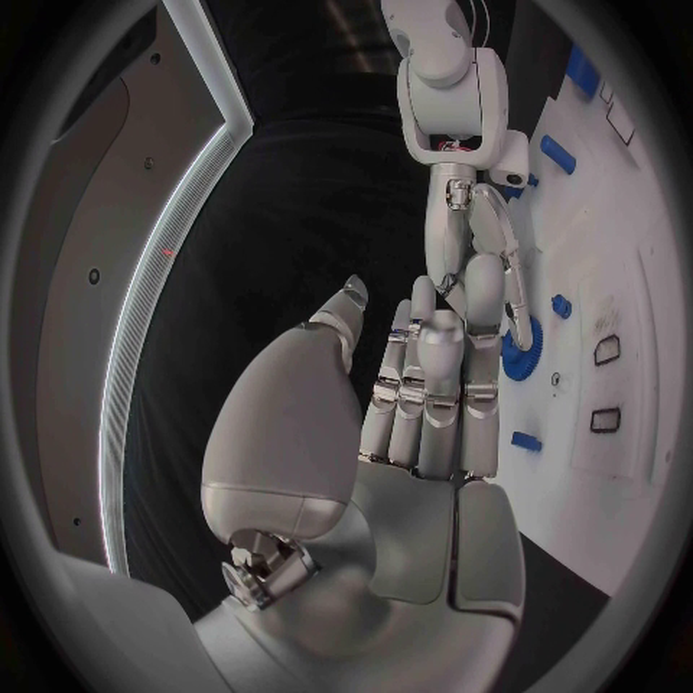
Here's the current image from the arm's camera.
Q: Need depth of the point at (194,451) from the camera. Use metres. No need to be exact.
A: 0.61
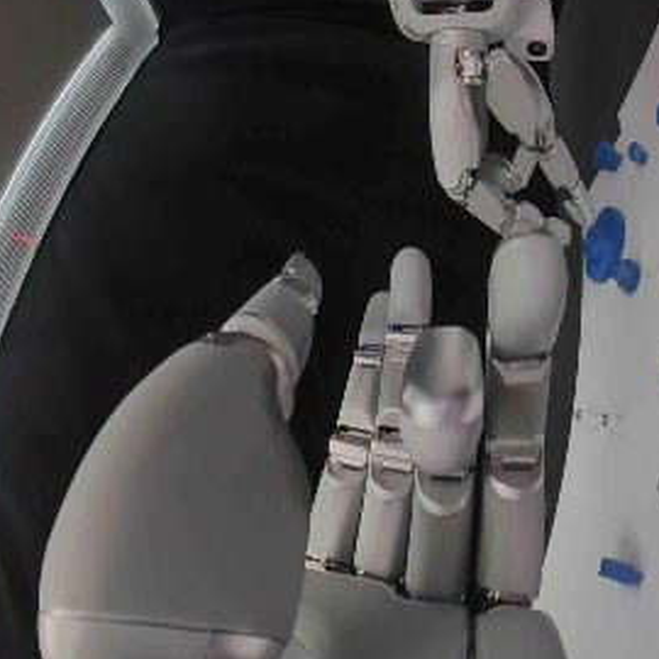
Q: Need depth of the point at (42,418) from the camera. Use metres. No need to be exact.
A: 0.69
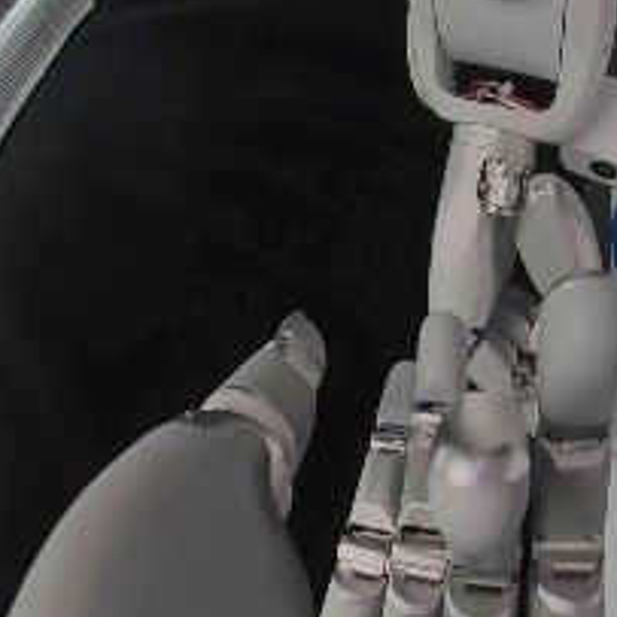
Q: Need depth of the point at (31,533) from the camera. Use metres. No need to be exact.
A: 0.59
